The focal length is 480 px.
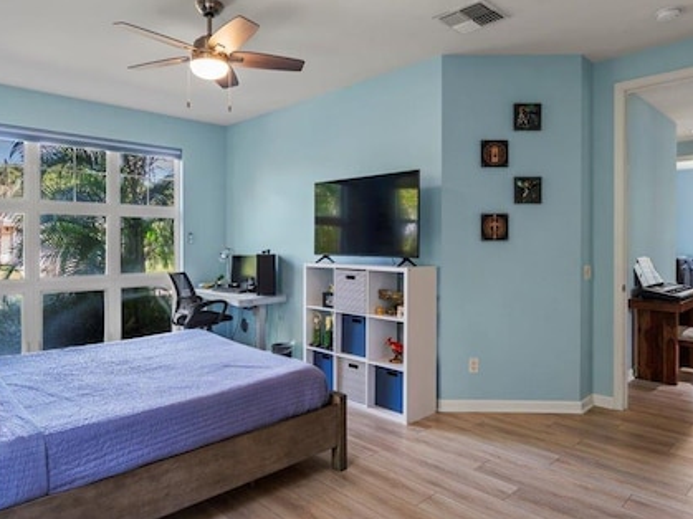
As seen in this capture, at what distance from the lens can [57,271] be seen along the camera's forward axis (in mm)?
4549

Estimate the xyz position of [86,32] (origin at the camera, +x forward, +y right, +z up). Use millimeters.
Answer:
(3029, -1697, 1487)

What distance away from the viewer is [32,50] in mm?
3298

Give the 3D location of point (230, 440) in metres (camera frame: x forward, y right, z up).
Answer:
(2.33, -0.56, -0.86)

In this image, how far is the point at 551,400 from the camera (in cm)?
375

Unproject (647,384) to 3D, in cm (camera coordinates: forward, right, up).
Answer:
(455, 270, -111)

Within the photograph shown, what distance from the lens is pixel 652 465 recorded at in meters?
2.93

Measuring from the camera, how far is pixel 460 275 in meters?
3.73

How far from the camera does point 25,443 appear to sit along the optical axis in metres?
1.77

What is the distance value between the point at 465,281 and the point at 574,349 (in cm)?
93

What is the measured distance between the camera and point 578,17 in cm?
299

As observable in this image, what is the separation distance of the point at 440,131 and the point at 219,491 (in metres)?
2.81

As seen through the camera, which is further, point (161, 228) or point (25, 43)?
point (161, 228)

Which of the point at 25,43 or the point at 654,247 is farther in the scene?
the point at 654,247

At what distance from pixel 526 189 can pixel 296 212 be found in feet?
7.26

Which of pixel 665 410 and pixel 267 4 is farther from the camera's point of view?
pixel 665 410

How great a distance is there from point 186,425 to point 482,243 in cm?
249

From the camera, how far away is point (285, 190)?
4998mm

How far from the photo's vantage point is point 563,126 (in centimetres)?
367

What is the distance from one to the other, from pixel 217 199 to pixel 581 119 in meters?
3.84

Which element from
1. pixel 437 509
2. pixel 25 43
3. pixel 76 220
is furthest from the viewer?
pixel 76 220

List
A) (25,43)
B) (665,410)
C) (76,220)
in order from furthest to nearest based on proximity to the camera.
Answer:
1. (76,220)
2. (665,410)
3. (25,43)

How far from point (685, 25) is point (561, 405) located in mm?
2721
